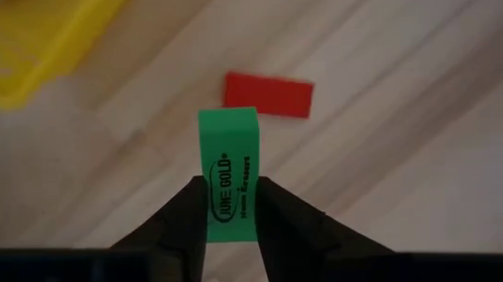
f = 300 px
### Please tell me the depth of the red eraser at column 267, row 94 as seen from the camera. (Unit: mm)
163

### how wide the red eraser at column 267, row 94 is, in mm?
19

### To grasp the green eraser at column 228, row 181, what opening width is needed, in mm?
18

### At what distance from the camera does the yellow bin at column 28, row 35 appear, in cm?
14.8

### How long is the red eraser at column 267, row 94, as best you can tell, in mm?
48

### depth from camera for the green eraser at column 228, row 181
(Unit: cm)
9.8

